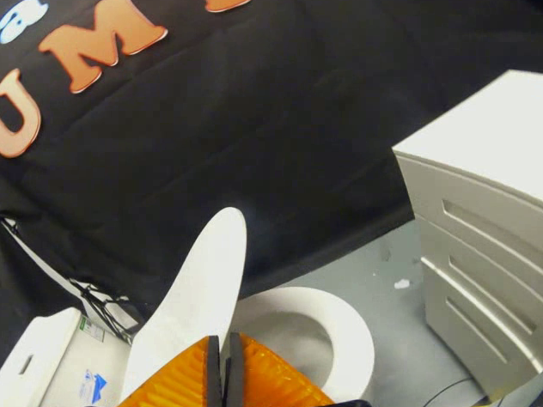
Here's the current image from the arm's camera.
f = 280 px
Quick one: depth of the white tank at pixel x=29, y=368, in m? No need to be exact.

0.28

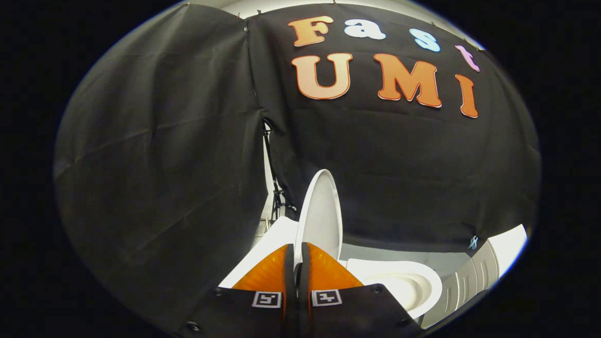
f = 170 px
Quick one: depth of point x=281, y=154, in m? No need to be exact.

1.29

